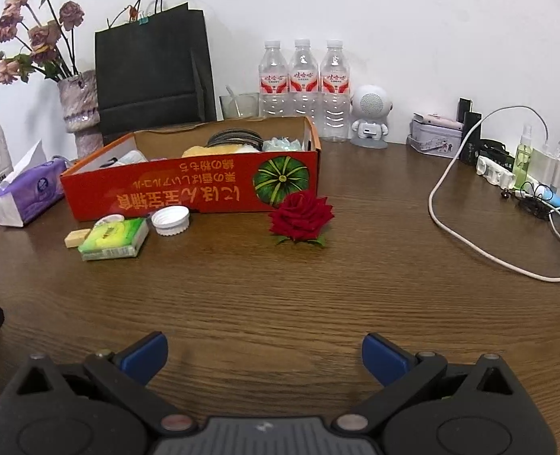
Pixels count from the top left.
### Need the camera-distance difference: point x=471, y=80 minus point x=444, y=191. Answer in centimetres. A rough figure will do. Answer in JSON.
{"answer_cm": 13}

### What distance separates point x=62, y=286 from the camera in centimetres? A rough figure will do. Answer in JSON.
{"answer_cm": 23}

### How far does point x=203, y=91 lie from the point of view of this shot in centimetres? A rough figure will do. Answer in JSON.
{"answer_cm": 57}

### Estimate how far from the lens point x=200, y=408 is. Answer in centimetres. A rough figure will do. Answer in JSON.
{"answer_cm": 14}

